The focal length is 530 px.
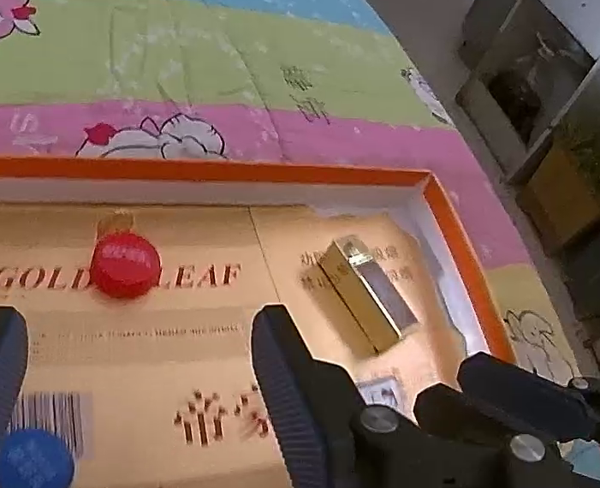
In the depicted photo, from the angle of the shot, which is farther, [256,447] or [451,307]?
[451,307]

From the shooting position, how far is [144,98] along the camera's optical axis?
29.8 centimetres

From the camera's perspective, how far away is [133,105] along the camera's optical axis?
0.956 feet

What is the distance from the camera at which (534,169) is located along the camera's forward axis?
1.355 meters

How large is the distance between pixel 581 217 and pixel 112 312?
4.262ft

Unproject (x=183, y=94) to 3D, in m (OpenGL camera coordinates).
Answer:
(-0.071, 0.094, -0.315)

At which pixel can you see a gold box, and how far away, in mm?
(368, 294), 259 mm

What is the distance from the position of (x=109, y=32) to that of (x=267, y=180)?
0.169 m

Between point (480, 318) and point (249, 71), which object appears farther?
point (249, 71)

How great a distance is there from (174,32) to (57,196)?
183mm

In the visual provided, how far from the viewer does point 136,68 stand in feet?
1.024

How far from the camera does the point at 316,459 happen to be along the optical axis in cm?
8.3

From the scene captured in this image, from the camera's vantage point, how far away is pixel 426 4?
2.035 m

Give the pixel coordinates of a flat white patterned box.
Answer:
(377, 389)

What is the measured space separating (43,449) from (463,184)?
333mm

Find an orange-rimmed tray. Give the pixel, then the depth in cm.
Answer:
(150, 170), 23.6 cm

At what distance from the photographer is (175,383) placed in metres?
0.208

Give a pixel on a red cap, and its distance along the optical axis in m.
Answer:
(124,264), 0.218 m

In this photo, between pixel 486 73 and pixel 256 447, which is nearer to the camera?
pixel 256 447

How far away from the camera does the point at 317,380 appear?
0.099m

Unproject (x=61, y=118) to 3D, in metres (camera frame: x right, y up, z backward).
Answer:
(-0.131, 0.070, -0.265)

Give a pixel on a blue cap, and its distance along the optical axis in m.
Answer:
(34,466), 0.152 m
